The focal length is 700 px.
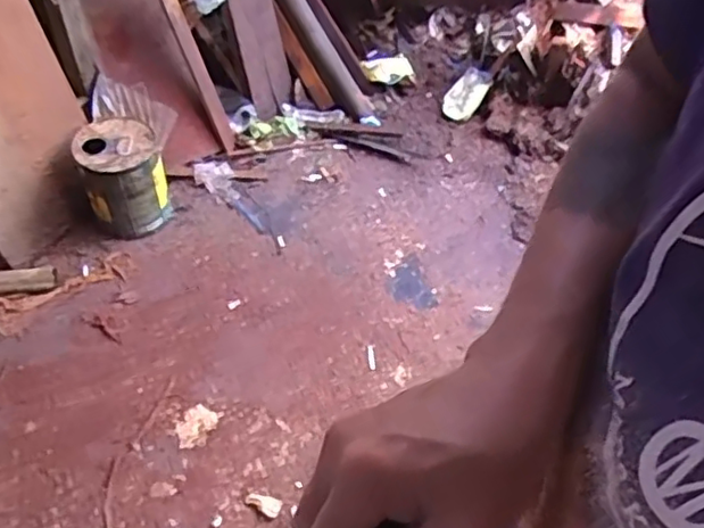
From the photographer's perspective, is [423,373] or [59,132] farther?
[59,132]

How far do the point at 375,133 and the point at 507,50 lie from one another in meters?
0.425

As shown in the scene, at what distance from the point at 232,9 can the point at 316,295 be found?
706 millimetres

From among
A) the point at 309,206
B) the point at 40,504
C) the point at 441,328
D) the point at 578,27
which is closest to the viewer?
the point at 40,504

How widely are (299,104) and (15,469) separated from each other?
41.74 inches

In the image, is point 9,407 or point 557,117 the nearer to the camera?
point 9,407

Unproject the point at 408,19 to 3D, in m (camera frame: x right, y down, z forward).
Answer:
(0.165, -0.708, 2.017)

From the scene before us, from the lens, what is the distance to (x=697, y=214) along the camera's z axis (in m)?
0.258

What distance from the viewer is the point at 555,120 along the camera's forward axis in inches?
68.42

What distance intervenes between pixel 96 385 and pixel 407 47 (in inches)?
50.41

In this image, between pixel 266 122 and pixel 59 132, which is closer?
pixel 59 132

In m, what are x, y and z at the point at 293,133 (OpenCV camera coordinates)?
(-0.146, -0.328, 1.755)

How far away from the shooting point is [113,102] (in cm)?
161.7

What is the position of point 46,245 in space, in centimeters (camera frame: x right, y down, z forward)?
(-65.7, -4.0, 150.6)

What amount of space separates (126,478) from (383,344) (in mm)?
533

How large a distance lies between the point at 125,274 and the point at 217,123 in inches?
17.90

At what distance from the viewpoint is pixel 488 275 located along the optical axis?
153.2 cm

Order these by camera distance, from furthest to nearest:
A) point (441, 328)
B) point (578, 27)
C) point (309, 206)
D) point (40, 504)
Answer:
point (578, 27) → point (309, 206) → point (441, 328) → point (40, 504)

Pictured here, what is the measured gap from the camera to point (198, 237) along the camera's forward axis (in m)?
1.557

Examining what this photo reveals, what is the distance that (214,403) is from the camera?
1303 mm

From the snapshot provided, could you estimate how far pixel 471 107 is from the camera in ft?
6.086

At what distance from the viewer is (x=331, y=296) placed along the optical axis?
1449 millimetres

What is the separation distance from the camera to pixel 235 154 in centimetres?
168.9
